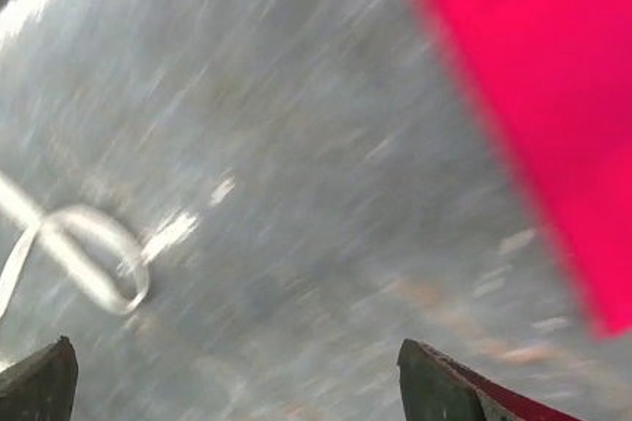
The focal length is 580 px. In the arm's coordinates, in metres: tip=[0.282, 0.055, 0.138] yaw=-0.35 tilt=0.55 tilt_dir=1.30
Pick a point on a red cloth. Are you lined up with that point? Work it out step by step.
Red cloth: at (582, 27)
Going straight down, the gripper lands at: (250, 239)
Offset right in the image ≈ 0.130 m
Offset up in the image ≈ 0.091 m
Image right, in the arm's axes = (cos(yaw), sin(yaw)) = (cos(-0.35), sin(-0.35)) = (0.939, -0.343)
Image up, in the arm's axes = (-sin(yaw), cos(yaw)) = (0.343, 0.939)
Move = offset right × image right + offset up × image up = 0.130 × (0.939, -0.343) + 0.091 × (0.343, 0.939) = (0.153, 0.041) m
Target = tip + move = (0.282, 0.055) + (0.153, 0.041) = (0.435, 0.096) m
Distance to move = √(0.153² + 0.041²) = 0.158 m
Lined up (within 0.02 m)? 0.158 ≥ 0.02, so no
